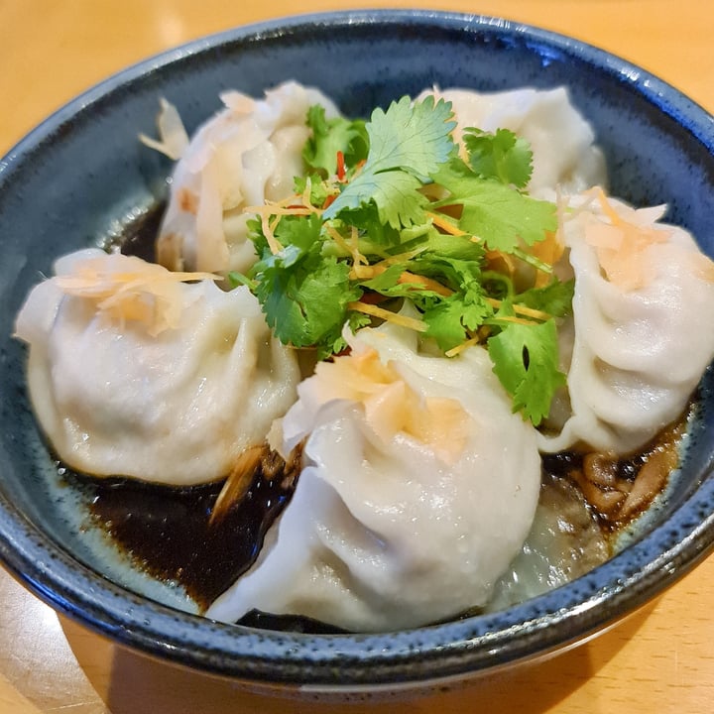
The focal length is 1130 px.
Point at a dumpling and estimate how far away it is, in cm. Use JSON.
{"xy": [397, 492], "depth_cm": 20.4}
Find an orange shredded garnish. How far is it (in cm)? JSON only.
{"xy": [388, 315], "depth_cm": 22.4}
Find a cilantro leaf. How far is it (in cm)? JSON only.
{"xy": [302, 285], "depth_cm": 22.2}
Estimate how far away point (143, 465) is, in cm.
23.1
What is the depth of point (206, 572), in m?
0.223
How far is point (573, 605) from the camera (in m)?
0.180
